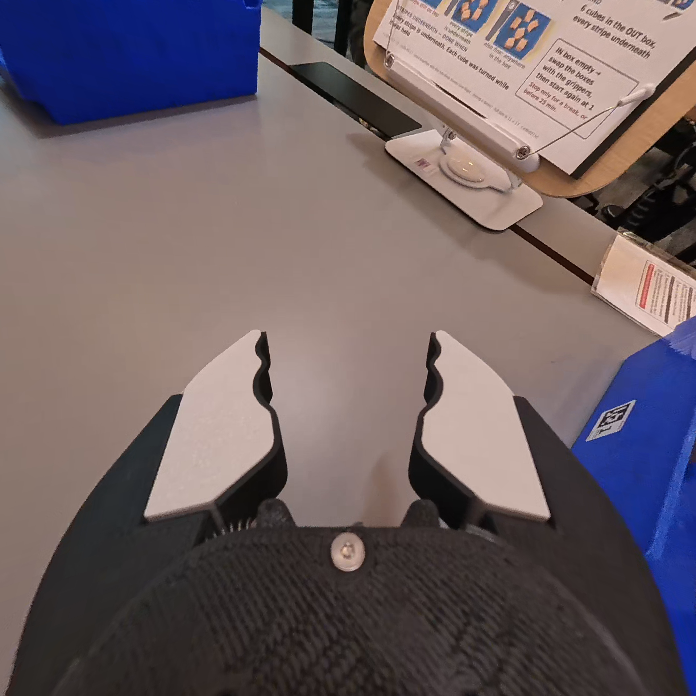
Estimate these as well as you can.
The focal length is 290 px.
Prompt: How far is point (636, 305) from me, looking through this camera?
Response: 14.6in

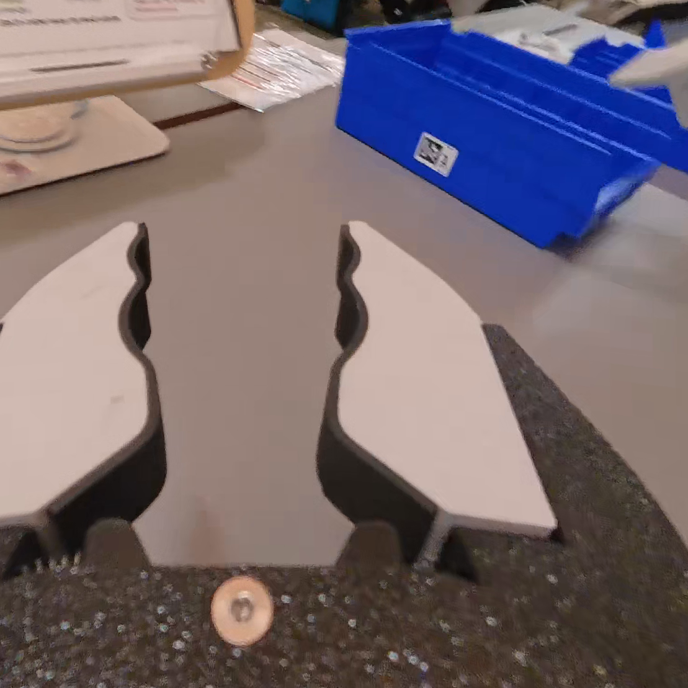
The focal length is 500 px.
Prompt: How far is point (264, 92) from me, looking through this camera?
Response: 22.8in

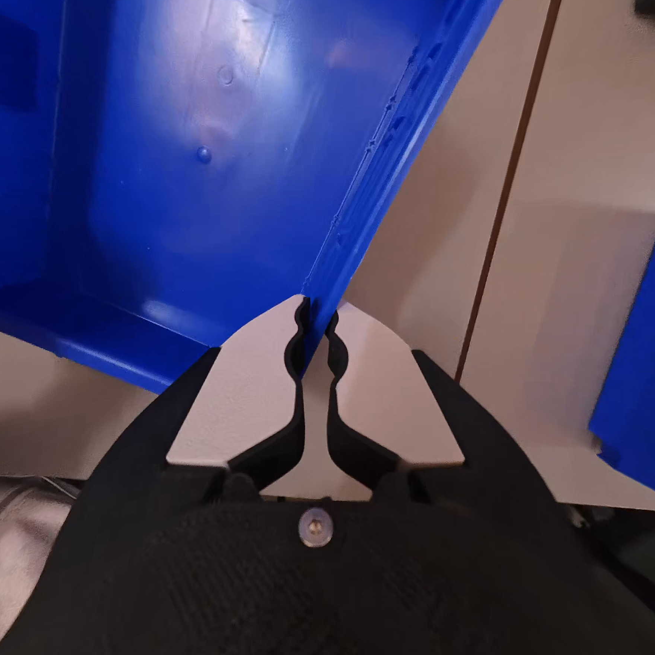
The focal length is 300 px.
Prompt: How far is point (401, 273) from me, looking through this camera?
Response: 12.3in

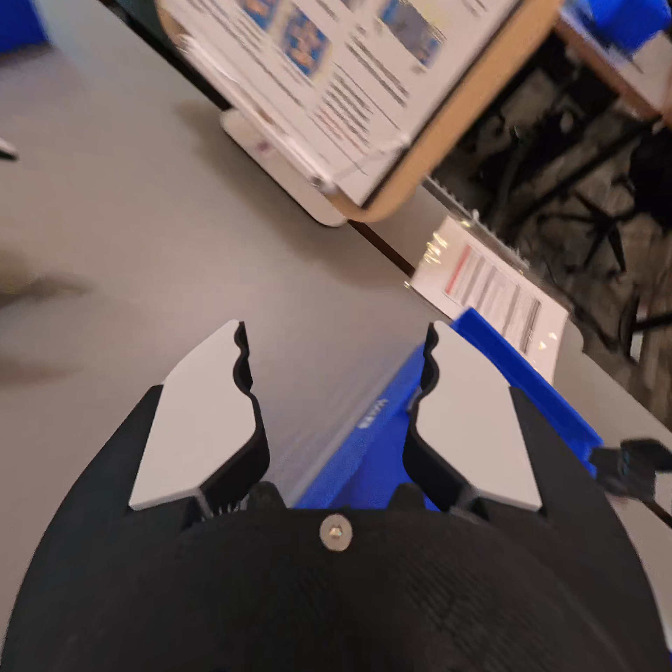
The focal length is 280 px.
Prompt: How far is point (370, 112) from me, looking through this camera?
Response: 10.3in

